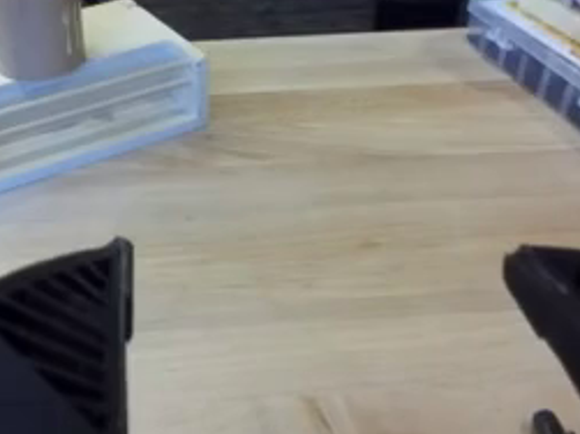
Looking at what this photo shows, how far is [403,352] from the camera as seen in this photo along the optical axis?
40.9cm

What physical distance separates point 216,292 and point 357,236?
9.1 cm

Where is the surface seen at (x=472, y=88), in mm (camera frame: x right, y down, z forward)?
(124, -90, 615)

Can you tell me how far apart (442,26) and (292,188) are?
116.4 centimetres

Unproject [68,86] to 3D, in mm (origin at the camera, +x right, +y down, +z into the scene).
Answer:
(-134, -79, 495)

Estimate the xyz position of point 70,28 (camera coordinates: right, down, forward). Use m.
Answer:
(-0.133, -0.115, 0.495)

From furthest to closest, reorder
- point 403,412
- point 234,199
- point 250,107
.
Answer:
point 250,107 → point 234,199 → point 403,412

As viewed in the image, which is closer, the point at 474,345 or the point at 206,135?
the point at 474,345

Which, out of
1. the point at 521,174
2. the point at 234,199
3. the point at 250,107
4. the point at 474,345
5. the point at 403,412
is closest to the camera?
the point at 403,412

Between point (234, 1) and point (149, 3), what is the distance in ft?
0.917

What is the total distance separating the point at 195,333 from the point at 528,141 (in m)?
0.270

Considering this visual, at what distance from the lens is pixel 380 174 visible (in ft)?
1.719

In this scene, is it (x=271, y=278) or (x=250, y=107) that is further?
(x=250, y=107)

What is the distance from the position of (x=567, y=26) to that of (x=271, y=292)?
0.310 metres

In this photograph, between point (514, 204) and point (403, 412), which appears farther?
point (514, 204)

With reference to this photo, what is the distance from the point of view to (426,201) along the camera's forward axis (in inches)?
19.91

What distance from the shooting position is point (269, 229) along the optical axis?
47.3 cm

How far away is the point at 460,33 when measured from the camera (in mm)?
687

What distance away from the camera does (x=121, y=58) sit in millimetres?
521

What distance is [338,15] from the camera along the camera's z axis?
2698 mm

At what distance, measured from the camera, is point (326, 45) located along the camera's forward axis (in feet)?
2.172

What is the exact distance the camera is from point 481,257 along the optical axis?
46.9 cm

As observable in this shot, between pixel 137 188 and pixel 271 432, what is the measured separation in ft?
0.621
